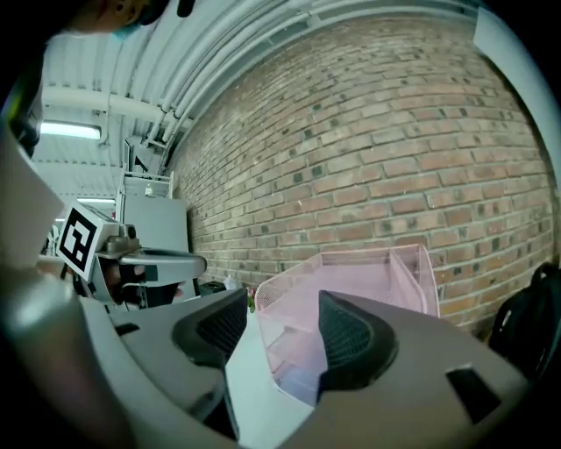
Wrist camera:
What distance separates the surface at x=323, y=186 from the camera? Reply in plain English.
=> I'd estimate 45.0 cm.
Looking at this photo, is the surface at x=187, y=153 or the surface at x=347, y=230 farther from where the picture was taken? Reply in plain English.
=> The more distant is the surface at x=187, y=153.
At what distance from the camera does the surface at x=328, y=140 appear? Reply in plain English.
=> Around 43.1 cm.
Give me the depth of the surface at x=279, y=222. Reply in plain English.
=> I'd say 55.1 cm.
